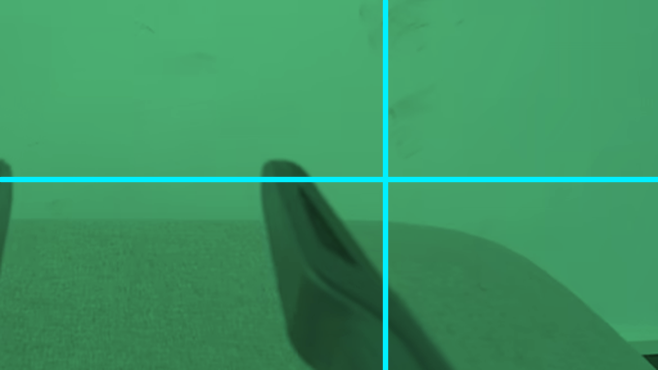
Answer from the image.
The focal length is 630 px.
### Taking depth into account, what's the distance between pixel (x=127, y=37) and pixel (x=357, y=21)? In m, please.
0.214 m

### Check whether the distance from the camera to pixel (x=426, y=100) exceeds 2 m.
no

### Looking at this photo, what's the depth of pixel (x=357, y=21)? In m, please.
0.610 m

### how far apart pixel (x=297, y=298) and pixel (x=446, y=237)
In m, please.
0.429 m

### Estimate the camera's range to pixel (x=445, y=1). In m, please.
0.629 m

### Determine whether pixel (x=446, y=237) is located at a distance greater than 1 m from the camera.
no

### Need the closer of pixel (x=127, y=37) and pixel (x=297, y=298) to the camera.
pixel (x=297, y=298)

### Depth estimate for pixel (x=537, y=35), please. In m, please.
0.678 m

